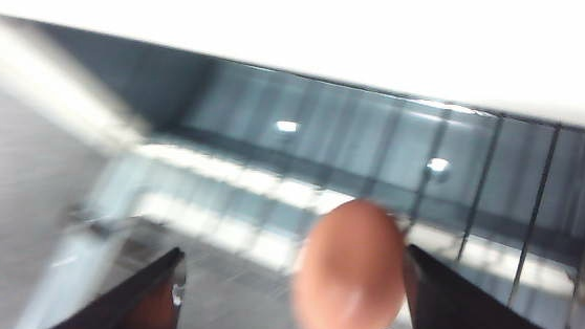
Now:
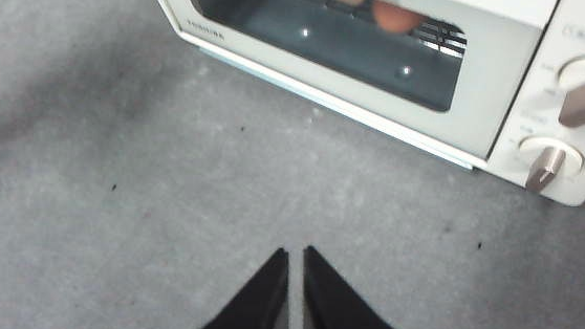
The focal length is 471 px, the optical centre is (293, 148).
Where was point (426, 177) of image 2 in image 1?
out of view
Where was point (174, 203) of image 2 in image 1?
out of view
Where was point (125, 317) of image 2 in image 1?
out of view
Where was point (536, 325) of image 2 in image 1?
out of view
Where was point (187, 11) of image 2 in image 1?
[125, 135]
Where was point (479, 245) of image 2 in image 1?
out of view
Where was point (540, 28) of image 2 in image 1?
out of view
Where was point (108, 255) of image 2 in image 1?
out of view
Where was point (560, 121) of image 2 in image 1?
out of view
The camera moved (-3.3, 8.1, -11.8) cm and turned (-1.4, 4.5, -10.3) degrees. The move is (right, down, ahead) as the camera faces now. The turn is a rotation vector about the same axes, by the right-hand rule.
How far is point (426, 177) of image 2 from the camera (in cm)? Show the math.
Match in image 1: out of view, so can't triangulate
Estimated depth ~ 37.2 cm
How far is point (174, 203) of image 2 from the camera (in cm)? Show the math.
Match in image 1: out of view, so can't triangulate
Estimated depth ~ 39.3 cm
